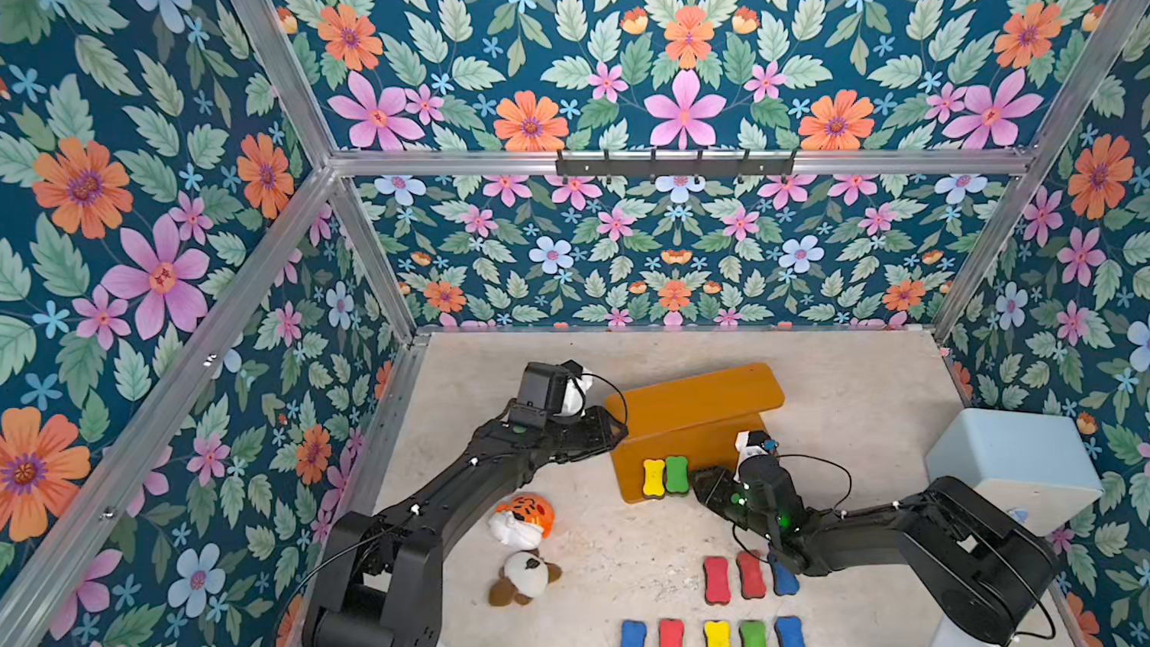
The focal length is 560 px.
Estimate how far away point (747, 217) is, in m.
1.059
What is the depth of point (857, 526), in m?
0.615
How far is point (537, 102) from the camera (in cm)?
89.0
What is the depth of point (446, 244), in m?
1.097
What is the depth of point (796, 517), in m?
0.760
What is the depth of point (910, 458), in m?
1.033
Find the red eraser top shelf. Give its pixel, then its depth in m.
(672, 633), 0.835 m
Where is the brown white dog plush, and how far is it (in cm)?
(525, 575), 86.6 cm
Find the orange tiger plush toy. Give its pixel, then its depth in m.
(527, 519), 0.891 m
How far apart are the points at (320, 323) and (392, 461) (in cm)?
27.5
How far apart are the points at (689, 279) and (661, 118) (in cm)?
34.5
